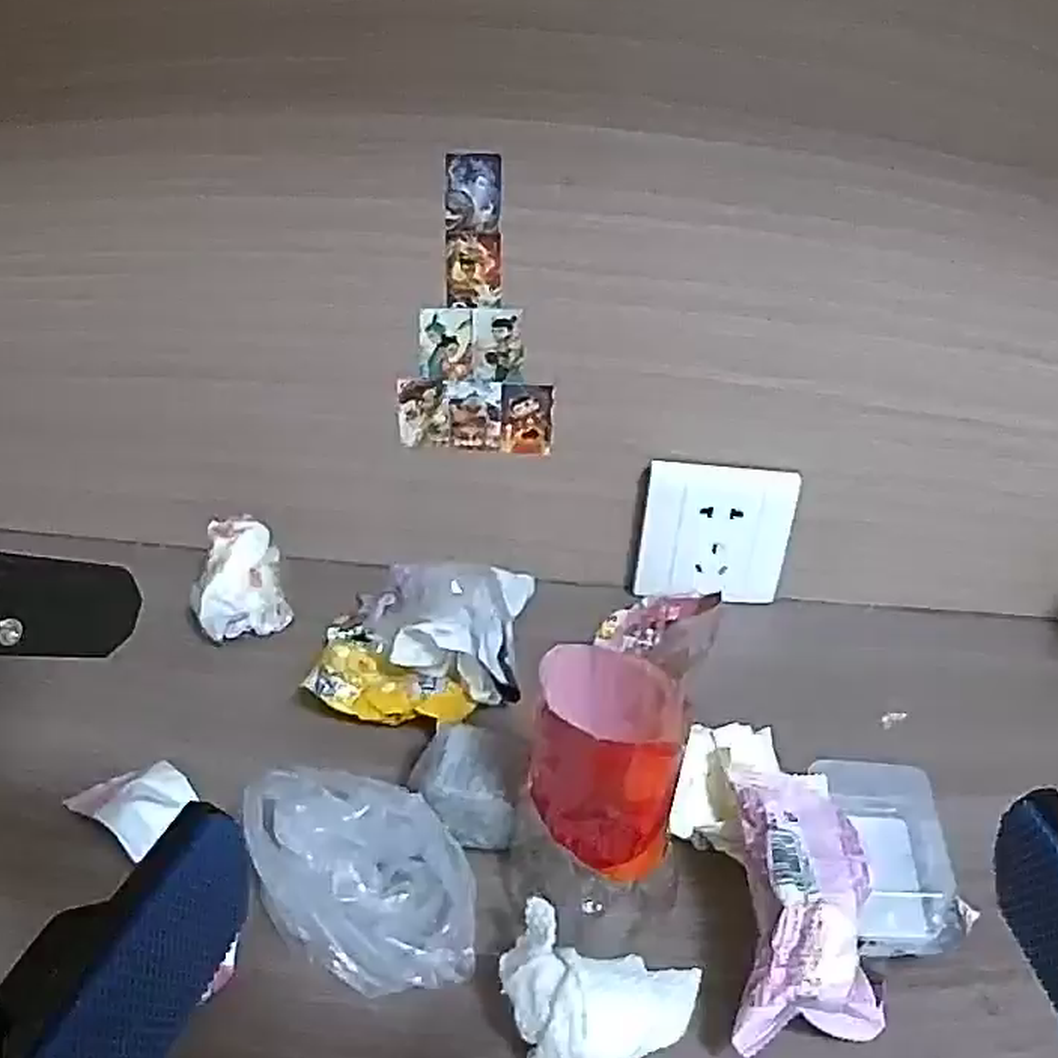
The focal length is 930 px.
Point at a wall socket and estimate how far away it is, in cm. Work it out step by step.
Position in the image: (718, 522)
Opposite edges: (642, 526), (787, 540)
Apparent span = √((787 − 642)² + (540 − 526)²) = 146 px
True span ≈ 8.3 cm
Distance = focal length × true span ÷ apparent span = 930 × 8.3 ÷ 146 = 52.9 cm
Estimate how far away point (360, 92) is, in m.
0.396
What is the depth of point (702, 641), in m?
0.469
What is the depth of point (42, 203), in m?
0.413
